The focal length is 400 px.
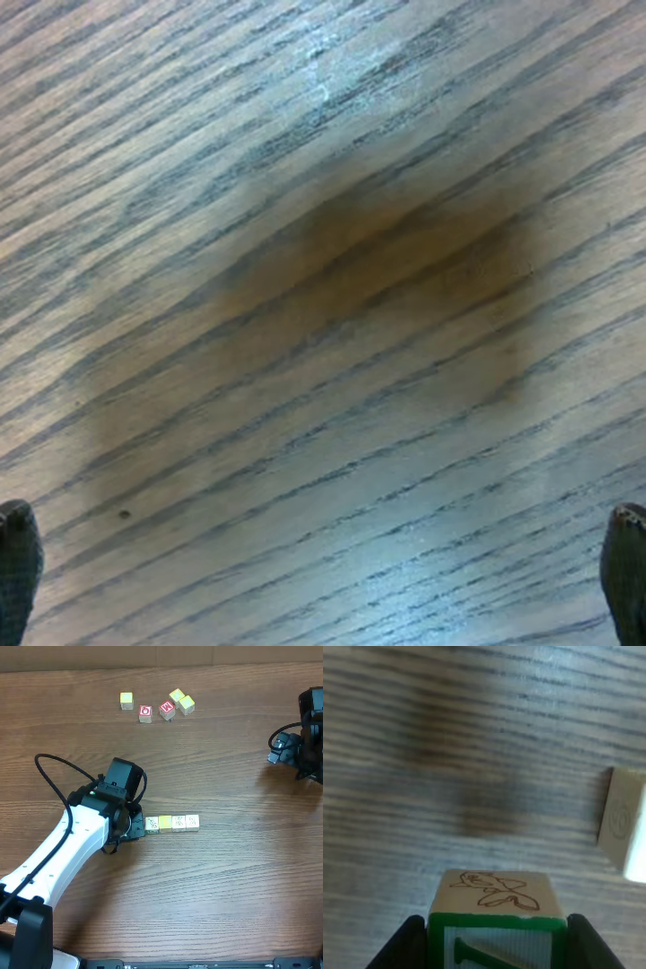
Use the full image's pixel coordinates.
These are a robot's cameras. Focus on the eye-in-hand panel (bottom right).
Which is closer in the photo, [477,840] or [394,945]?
[394,945]

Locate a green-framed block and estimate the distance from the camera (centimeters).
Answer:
(495, 951), 8.3 centimeters

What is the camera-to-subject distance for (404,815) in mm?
144

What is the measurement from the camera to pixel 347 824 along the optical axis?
14.4 cm

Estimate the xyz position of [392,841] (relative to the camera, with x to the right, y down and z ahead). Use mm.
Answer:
(-34, 12, 146)

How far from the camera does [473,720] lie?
0.135 metres

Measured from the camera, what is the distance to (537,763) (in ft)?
0.459

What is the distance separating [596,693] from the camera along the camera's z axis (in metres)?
0.134

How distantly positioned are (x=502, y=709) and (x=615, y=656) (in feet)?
0.137

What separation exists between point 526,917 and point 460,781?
6.8cm

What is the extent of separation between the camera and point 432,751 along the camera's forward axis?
5.42 inches

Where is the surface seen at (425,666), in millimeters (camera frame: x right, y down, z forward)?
(-20, -47, 130)

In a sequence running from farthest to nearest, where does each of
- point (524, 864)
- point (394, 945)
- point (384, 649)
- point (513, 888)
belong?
1. point (524, 864)
2. point (384, 649)
3. point (513, 888)
4. point (394, 945)

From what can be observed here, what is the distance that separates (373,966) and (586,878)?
0.333 feet

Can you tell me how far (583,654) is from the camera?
0.130m

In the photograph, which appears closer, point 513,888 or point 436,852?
point 513,888

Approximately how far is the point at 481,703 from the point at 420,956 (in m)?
0.084

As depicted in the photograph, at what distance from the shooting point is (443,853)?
14.8 cm
